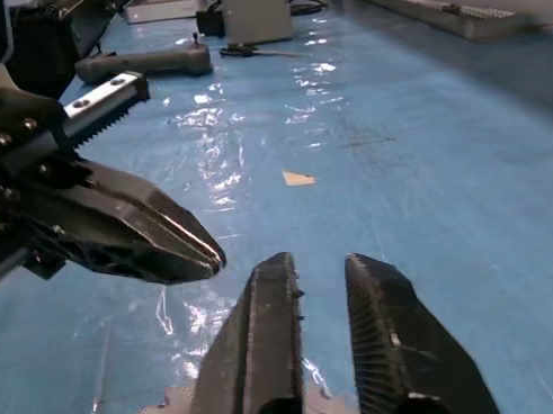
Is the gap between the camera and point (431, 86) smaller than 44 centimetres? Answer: No.
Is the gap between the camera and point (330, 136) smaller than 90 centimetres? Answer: Yes.
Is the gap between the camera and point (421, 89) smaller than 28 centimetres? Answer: No.
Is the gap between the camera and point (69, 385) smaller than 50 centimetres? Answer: Yes.
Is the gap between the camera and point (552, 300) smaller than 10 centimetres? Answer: No.
